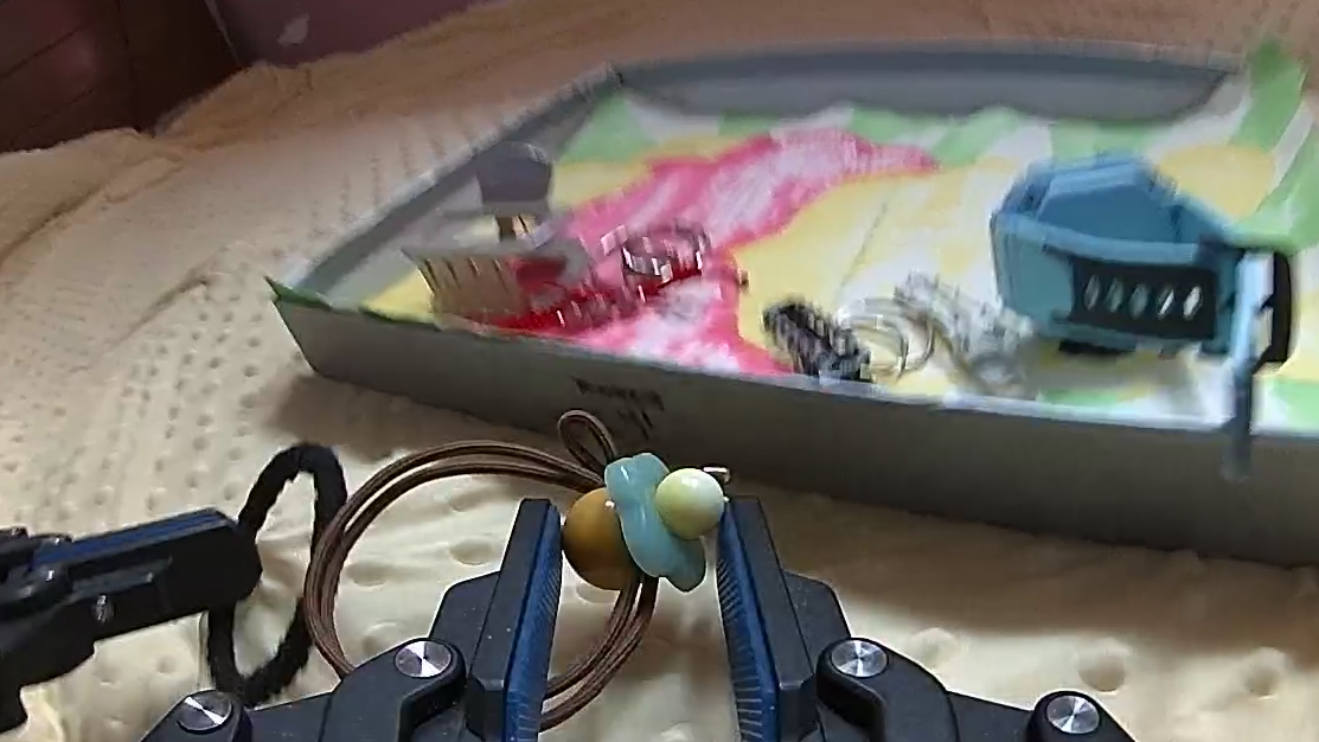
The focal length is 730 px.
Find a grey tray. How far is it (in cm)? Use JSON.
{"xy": [1041, 464], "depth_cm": 11.0}
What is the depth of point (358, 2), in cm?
133.6
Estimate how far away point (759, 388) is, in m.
0.136
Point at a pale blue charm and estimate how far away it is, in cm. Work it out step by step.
Location: (633, 479)
Opposite edges: (626, 458), (682, 589)
Size in the image = sqrt((682 - 626)^2 + (589 - 458)^2) = 142 px
True size: about 2.3 cm
Distance = focal length * true size / size in the image = 730 * 2.3 / 142 = 11.8 cm
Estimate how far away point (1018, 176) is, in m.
0.241
